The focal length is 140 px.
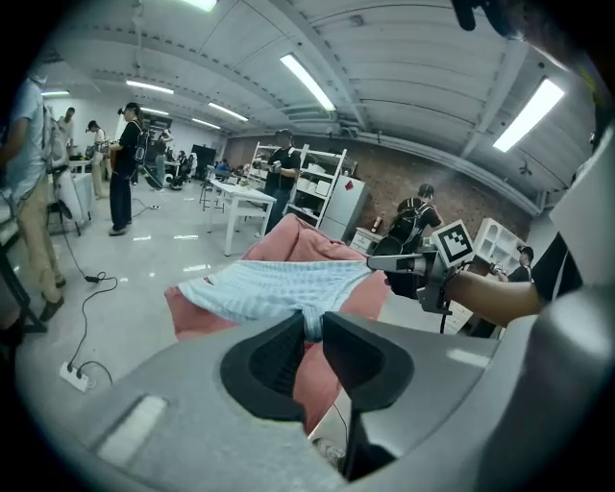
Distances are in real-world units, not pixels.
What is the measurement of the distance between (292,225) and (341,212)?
197.0 cm

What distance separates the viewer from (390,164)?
248.7 cm

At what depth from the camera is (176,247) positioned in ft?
4.473

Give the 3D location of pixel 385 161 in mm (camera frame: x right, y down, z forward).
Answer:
(1526, -1610, 2533)

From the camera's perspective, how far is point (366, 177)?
9.165 ft

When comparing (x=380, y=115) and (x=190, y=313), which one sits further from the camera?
(x=380, y=115)

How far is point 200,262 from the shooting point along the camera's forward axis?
4.417 ft

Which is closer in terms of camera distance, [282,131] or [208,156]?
[282,131]

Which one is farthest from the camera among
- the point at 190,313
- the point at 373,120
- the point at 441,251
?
the point at 373,120

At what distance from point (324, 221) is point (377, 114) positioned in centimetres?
228.8

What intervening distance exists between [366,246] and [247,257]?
2181 millimetres

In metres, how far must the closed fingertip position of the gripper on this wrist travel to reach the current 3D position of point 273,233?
0.646

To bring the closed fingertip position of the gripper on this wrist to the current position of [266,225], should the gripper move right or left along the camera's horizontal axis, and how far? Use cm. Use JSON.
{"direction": "left", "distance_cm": 61.2}

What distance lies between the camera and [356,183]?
7.798 ft

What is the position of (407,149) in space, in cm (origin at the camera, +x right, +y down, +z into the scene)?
(178.7, -168.8, 210.0)

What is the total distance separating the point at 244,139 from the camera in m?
4.864

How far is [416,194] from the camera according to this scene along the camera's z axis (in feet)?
7.518

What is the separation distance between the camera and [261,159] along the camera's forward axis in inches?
145.38

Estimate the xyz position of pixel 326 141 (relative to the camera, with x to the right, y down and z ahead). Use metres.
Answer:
(0.398, -2.481, 3.190)

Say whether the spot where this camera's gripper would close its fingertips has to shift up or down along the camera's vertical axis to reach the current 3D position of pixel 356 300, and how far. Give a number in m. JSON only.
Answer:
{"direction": "down", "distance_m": 0.180}

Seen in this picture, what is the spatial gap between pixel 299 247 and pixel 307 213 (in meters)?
2.284

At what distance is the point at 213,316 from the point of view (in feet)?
1.463

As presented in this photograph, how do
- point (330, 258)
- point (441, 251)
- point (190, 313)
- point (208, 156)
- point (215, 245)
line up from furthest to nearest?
point (208, 156) → point (215, 245) → point (330, 258) → point (190, 313) → point (441, 251)

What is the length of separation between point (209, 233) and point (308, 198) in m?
2.090

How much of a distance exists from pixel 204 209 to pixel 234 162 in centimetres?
376.0

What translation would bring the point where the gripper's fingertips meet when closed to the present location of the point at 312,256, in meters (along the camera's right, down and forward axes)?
(0.005, 0.018, 0.591)

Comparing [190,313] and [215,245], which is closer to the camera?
[190,313]
